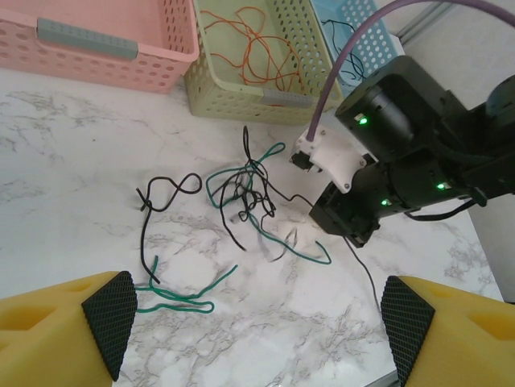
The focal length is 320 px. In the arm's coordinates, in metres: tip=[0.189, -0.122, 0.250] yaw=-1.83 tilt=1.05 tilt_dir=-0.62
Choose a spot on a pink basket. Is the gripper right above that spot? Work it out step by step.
Pink basket: at (162, 26)
Where the gripper would land: (121, 319)
Gap right in the image ≈ -0.020 m, ignoring height (the point only appears right of the landing spot because of the viewpoint)
Gap up in the image ≈ 0.363 m
Image right, in the arm's axes = (cos(yaw), sin(yaw)) = (cos(-1.83), sin(-1.83)) = (-0.256, -0.967)
Image up, in the arm's axes = (-sin(yaw), cos(yaw)) = (0.967, -0.256)
Move = gap right · image right + gap up · image up = -0.020 · (-0.256, -0.967) + 0.363 · (0.967, -0.256) = (0.356, -0.074) m
New position = tip + move = (0.189, -0.122) + (0.356, -0.074) = (0.545, -0.196) m
Distance to move = √(0.356² + (-0.074)²) = 0.364 m
Lined up (within 0.02 m)? 0.364 ≥ 0.02, so no
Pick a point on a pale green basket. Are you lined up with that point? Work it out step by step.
Pale green basket: at (219, 94)
Where the gripper would land: (121, 319)
Gap right in the image ≈ 0.051 m
Gap up in the image ≈ 0.240 m
Image right, in the arm's axes = (cos(yaw), sin(yaw)) = (cos(-1.83), sin(-1.83)) = (-0.256, -0.967)
Image up, in the arm's axes = (-sin(yaw), cos(yaw)) = (0.967, -0.256)
Move = gap right · image right + gap up · image up = 0.051 · (-0.256, -0.967) + 0.240 · (0.967, -0.256) = (0.219, -0.111) m
New position = tip + move = (0.189, -0.122) + (0.219, -0.111) = (0.408, -0.233) m
Distance to move = √(0.219² + (-0.111)²) = 0.246 m
Lined up (within 0.02 m)? 0.246 ≥ 0.02, so no
